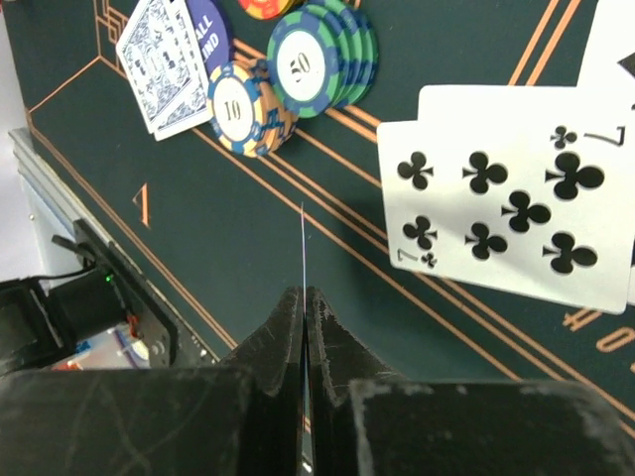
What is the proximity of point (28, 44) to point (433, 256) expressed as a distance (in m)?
0.45

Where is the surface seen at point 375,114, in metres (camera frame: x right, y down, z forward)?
(0.023, -0.049, 0.173)

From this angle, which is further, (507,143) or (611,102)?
(507,143)

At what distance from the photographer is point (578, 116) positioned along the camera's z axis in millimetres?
126

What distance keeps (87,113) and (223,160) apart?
0.20 m

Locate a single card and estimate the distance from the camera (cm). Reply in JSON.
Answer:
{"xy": [304, 243], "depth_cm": 23.0}

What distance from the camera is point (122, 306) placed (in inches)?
17.30

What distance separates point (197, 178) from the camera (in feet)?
0.93

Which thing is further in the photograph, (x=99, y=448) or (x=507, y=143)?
(x=507, y=143)

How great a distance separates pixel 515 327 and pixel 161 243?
0.29 meters

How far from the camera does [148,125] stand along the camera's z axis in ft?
0.99

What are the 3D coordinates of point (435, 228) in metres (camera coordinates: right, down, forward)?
(0.047, -0.004, 0.172)

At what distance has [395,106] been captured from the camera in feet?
0.55

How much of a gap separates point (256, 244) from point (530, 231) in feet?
0.53

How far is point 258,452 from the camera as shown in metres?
0.04

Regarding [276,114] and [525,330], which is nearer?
[525,330]

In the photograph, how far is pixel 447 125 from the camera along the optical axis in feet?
0.51

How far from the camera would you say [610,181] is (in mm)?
126
